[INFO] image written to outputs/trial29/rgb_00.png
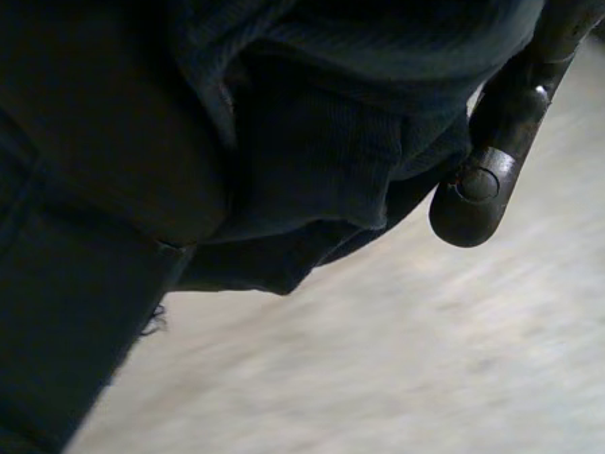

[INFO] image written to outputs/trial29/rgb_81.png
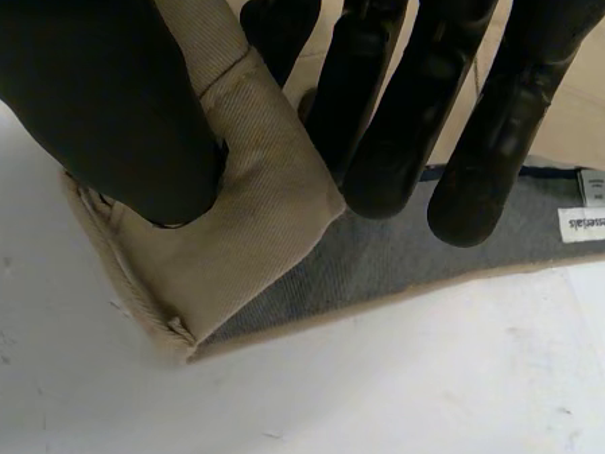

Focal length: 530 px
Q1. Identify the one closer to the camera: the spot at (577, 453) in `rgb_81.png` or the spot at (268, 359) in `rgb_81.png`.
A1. the spot at (268, 359) in `rgb_81.png`

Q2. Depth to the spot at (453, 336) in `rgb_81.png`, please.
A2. ~209 millimetres

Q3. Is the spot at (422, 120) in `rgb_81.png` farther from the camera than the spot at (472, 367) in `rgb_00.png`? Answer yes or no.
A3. no

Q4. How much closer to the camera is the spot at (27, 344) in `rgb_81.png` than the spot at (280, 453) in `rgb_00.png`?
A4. 384 millimetres

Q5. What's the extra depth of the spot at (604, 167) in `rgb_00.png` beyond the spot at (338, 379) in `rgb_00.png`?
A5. ~333 millimetres

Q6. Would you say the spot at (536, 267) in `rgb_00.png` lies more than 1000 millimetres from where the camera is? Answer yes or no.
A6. no

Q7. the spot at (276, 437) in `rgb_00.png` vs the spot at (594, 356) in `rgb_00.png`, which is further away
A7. the spot at (594, 356) in `rgb_00.png`

